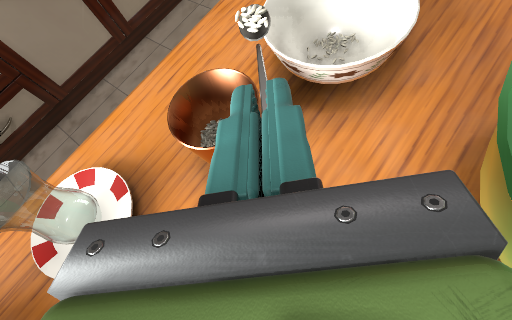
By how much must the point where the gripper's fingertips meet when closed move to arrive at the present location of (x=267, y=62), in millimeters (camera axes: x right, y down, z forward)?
(8, -77, 156)

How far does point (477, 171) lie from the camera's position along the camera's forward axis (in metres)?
0.22

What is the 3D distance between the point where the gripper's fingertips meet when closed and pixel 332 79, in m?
0.12

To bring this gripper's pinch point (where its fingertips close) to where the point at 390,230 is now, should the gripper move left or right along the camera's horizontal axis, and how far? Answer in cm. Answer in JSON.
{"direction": "right", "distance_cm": 2.2}

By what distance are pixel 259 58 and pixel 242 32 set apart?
2.2 cm

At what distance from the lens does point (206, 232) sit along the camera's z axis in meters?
0.07

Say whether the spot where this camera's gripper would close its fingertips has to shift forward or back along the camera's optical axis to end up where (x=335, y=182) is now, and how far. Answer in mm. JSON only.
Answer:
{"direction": "forward", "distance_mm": 86}

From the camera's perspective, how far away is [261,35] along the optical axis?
7.04 inches

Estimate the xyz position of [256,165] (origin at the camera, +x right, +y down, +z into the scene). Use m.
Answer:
(0.000, 0.002, 0.097)

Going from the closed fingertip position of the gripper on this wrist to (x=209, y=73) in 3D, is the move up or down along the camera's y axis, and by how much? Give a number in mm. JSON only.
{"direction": "up", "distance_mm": 40}

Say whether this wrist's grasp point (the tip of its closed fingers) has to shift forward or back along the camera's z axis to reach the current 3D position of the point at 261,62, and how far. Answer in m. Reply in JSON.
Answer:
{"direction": "forward", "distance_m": 0.022}

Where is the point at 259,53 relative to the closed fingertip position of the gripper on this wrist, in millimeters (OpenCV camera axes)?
(-2, -37, 24)

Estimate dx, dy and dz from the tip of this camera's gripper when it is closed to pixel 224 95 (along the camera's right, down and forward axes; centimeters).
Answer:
(-3.2, -2.7, 9.6)

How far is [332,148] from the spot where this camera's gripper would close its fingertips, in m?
0.12

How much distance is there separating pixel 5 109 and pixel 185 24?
0.93m

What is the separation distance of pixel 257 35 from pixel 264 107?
5.5 cm

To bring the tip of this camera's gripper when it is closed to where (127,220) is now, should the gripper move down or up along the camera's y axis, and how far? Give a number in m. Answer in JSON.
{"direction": "down", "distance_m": 0.045}

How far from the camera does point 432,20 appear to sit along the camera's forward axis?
283 mm

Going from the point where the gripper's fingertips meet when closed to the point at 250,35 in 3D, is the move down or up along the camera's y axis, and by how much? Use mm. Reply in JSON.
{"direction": "up", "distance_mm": 51}

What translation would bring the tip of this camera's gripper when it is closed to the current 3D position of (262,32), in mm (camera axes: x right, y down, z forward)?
(0, -53, 31)
